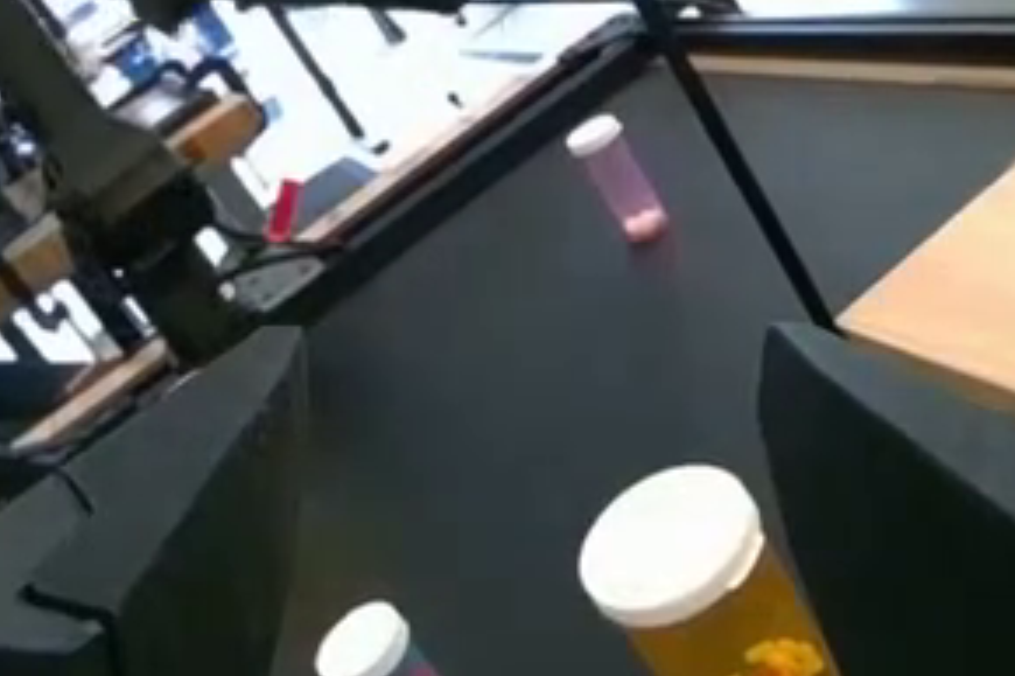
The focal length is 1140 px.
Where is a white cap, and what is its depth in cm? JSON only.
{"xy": [673, 544], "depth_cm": 26.3}
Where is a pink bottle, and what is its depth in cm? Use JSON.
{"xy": [593, 145], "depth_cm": 58.9}
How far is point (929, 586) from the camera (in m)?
0.078
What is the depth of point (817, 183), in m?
0.510
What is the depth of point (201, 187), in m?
0.730
